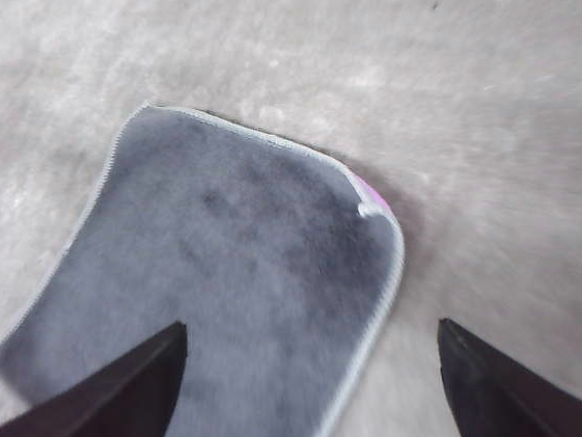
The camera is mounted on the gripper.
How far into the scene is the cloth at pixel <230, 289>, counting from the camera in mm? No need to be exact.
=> 277 millimetres.
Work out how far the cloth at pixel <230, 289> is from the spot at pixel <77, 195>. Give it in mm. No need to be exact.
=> 185 millimetres.
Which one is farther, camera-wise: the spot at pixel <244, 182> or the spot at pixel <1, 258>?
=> The spot at pixel <1, 258>.
